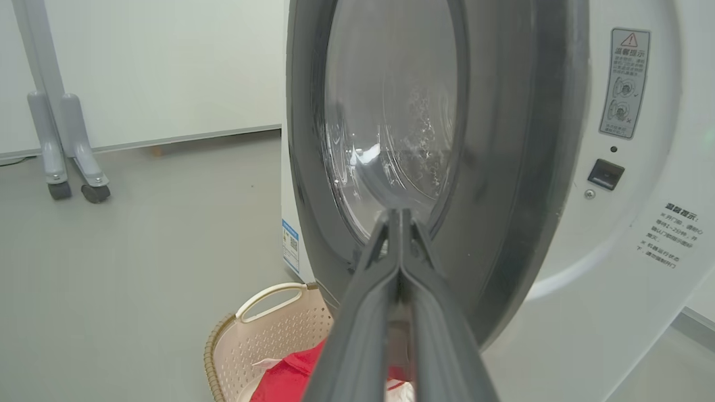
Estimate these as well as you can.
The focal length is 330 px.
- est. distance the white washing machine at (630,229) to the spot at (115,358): 72.9 cm
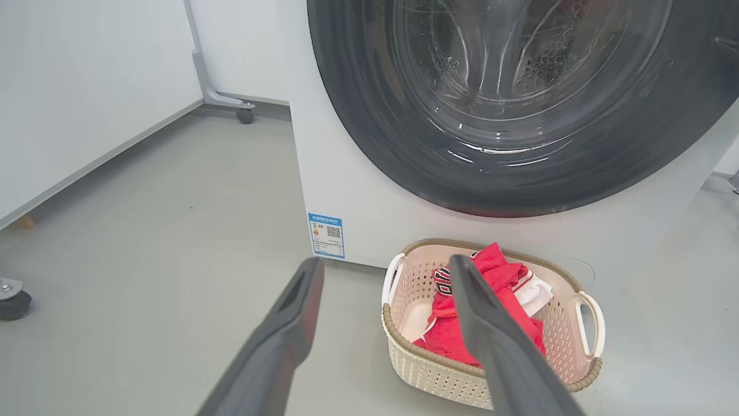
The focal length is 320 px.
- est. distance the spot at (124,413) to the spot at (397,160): 47.3 cm
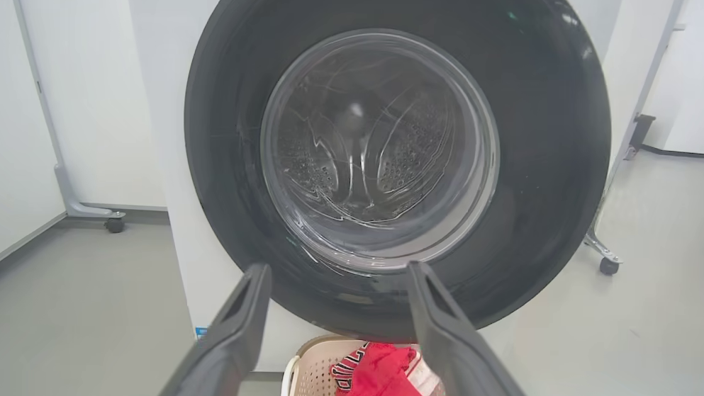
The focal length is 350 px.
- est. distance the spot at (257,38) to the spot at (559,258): 35.1 cm
